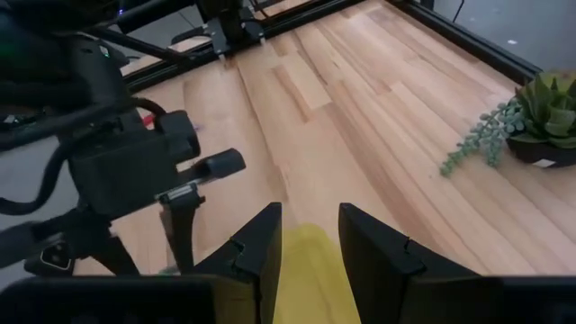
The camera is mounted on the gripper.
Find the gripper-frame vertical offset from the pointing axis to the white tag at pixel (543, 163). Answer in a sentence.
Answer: For the arm to point straight at the white tag at pixel (543, 163), its up/down shift in the gripper's frame is 5.9 cm down.
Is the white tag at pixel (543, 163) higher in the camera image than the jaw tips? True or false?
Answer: True.
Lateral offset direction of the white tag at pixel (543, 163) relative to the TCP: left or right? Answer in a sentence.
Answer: With the gripper as reference, the white tag at pixel (543, 163) sits to the right.
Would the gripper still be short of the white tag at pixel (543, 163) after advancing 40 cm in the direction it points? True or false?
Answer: False
